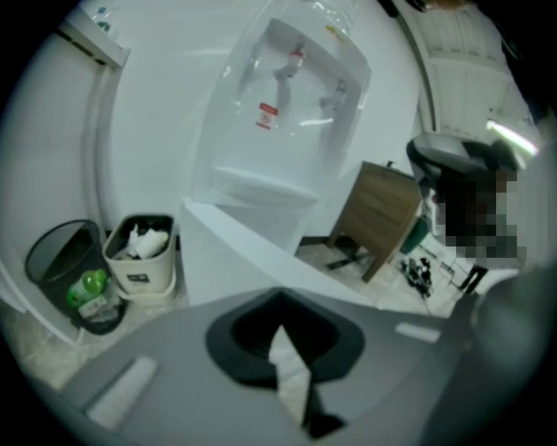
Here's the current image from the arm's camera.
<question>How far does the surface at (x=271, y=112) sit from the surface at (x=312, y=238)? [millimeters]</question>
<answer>around 838 mm</answer>
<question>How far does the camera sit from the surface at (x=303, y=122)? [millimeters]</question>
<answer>around 224 mm</answer>
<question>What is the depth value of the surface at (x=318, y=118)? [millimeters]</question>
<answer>around 231 mm</answer>
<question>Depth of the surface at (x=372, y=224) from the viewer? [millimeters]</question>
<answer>around 767 mm</answer>
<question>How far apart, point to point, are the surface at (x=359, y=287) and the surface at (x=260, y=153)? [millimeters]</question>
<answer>around 930 mm</answer>
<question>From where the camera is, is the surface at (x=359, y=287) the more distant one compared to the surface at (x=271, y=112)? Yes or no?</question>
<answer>yes</answer>
